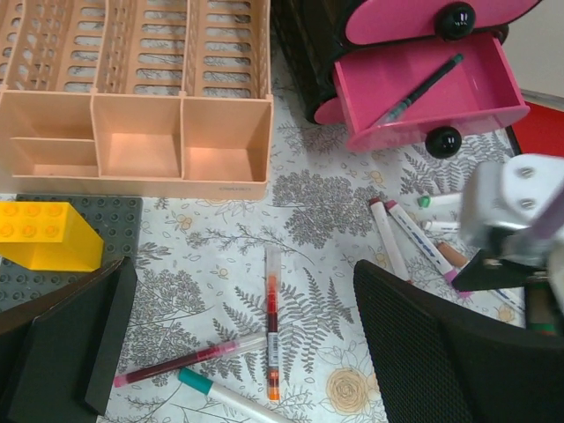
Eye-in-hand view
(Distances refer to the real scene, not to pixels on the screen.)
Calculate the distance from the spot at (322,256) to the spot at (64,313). 32.2 cm
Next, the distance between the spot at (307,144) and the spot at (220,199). 12.2 cm
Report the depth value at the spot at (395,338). 10.8 cm
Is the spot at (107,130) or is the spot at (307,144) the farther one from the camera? the spot at (307,144)
